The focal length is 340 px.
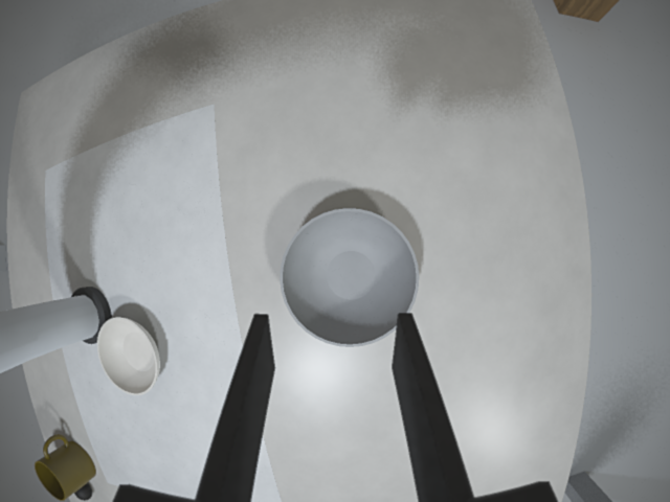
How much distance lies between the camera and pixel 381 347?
1.296ft

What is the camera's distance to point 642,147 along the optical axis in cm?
101.7

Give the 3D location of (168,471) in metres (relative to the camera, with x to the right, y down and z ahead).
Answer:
(-0.274, 0.361, 0.427)

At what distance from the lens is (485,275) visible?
1.255 feet

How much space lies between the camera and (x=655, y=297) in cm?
101.6

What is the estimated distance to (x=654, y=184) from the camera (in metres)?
1.013

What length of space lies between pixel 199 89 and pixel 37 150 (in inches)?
15.06

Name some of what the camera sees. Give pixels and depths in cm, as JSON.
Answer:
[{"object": "bowl", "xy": [349, 277], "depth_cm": 39.4}, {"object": "mug", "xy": [65, 468], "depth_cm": 37.9}, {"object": "ball", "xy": [84, 493], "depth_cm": 41.7}]

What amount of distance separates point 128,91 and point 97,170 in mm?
136

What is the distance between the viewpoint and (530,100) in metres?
0.374

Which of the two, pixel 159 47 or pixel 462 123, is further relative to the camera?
pixel 159 47

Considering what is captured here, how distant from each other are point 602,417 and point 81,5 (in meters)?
3.586

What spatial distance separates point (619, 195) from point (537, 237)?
1147mm

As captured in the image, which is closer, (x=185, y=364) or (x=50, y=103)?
(x=185, y=364)

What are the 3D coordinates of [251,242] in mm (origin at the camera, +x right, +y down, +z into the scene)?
(-102, -11, 409)

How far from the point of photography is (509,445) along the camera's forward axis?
37.8cm

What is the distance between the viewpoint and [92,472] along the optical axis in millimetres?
434
